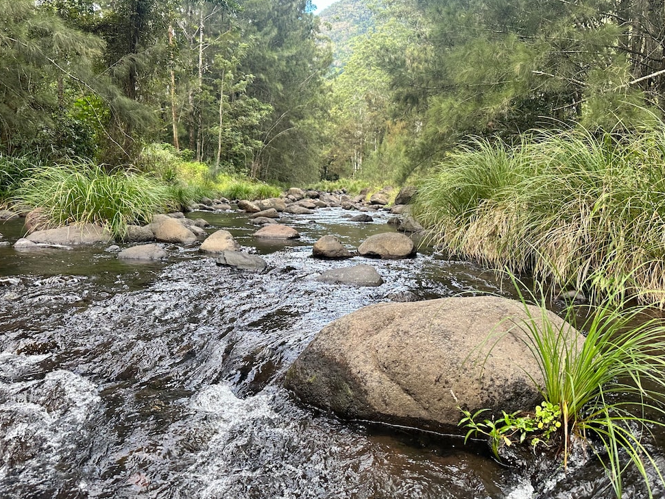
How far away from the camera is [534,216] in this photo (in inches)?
189

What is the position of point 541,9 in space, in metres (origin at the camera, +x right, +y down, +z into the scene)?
(3.84, -4.39, 8.13)

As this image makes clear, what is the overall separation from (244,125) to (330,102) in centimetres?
904

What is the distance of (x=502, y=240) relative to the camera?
512 centimetres

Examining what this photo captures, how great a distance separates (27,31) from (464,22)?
916 cm

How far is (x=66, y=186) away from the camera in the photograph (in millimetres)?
7718

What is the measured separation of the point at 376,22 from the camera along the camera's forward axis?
4310 centimetres

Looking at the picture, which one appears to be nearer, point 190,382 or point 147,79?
point 190,382

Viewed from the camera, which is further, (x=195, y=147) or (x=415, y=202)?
(x=195, y=147)

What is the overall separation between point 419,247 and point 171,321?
4.59 metres

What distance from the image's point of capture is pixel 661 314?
3.38 m

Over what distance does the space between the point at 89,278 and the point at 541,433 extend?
189 inches

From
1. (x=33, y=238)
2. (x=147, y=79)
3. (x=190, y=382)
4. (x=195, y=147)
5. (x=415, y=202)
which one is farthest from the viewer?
(x=195, y=147)

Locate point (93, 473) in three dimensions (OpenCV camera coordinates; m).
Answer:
(-1.01, 0.95, 2.02)

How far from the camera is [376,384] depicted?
2.40 metres

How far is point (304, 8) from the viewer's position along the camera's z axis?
30.5m

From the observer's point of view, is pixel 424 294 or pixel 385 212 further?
pixel 385 212

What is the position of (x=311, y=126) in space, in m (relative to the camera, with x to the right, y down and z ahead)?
(-1.33, -8.07, 29.98)

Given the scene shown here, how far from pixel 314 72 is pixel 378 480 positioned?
30519 millimetres

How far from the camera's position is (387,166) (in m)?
28.0

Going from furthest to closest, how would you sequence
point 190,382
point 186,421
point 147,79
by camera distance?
1. point 147,79
2. point 190,382
3. point 186,421

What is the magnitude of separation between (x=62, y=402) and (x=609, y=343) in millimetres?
2872

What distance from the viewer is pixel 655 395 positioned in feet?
7.45
